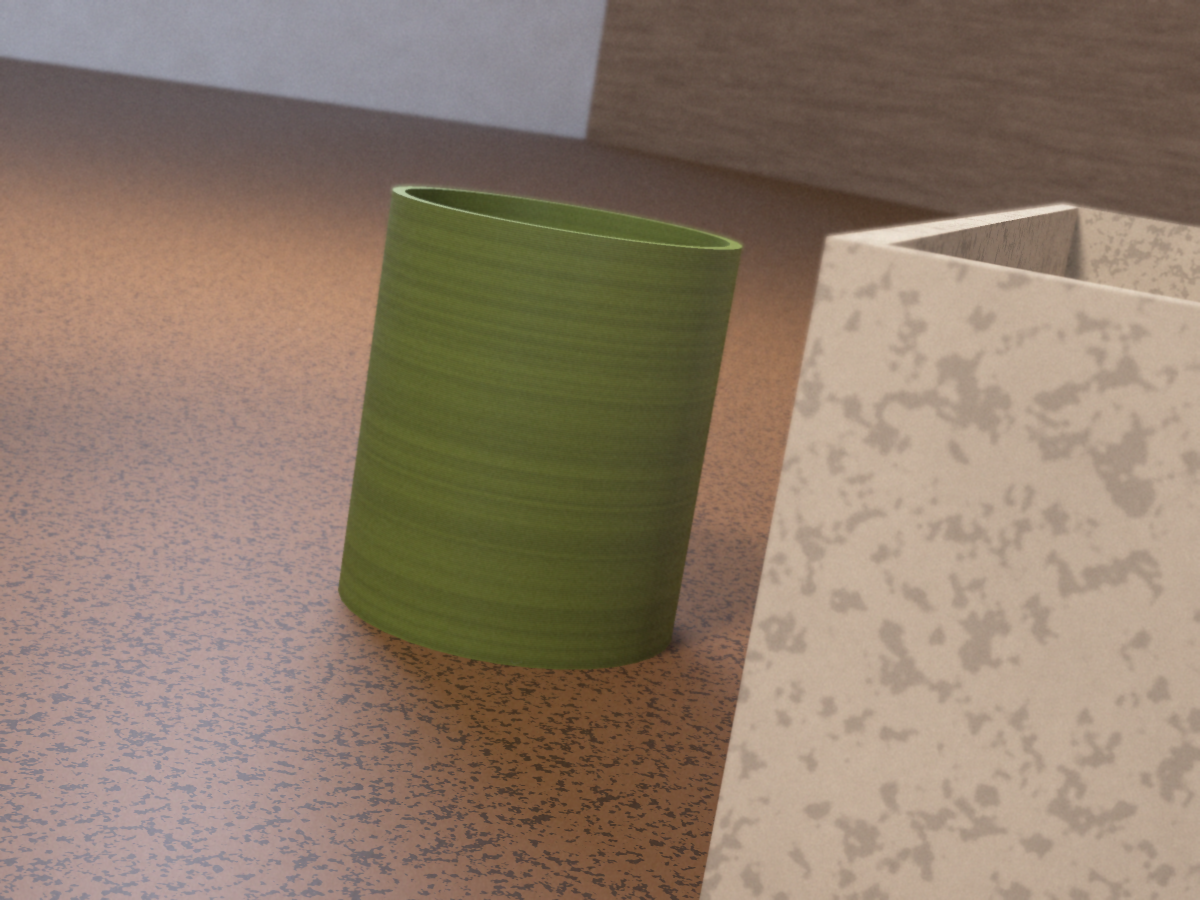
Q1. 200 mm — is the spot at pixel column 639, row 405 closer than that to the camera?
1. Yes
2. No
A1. 2. No

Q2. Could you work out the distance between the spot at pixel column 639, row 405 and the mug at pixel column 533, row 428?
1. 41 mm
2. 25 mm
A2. 2. 25 mm

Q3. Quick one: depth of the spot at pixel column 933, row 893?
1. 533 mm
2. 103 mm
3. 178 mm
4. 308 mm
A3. 3. 178 mm

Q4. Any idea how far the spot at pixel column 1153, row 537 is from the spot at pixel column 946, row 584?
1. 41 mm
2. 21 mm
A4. 2. 21 mm

